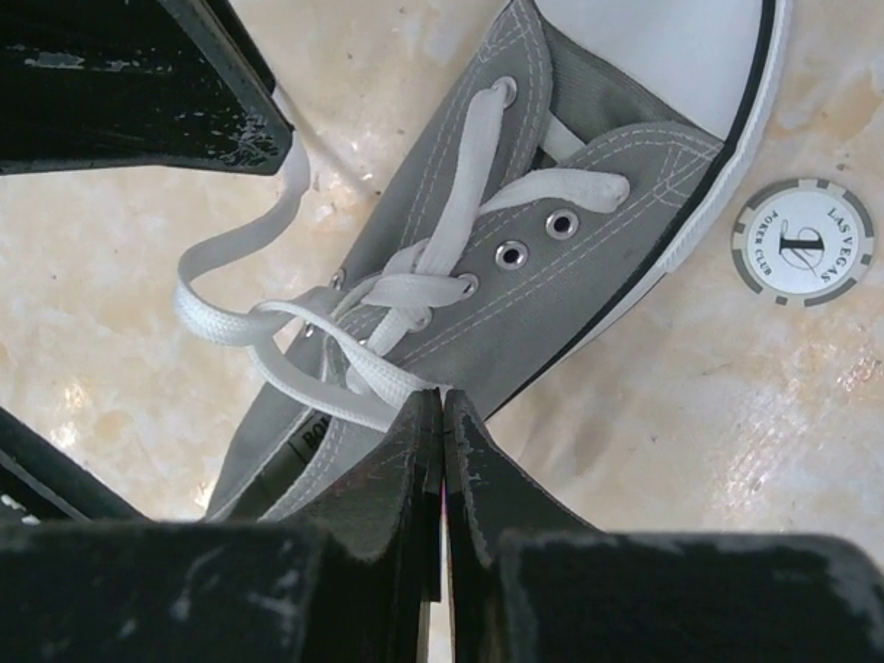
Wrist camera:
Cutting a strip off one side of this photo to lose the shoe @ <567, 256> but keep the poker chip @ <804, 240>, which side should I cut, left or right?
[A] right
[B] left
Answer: [B] left
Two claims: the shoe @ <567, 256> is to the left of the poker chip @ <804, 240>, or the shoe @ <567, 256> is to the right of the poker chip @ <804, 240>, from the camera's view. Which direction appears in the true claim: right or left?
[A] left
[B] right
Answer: [A] left
